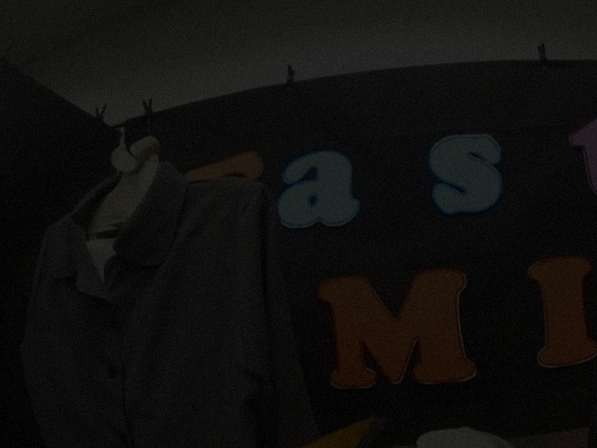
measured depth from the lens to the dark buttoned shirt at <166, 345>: 433 millimeters.
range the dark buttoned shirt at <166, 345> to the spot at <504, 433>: 897 millimeters.
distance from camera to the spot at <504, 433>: 856 millimeters.
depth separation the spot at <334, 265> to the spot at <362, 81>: 174 millimeters.
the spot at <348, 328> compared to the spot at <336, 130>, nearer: The spot at <348, 328>.
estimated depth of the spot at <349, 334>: 1038 millimeters.
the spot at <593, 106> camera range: 988 millimeters.
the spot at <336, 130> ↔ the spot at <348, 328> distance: 636 millimeters.
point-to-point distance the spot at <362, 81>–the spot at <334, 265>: 664 millimeters.
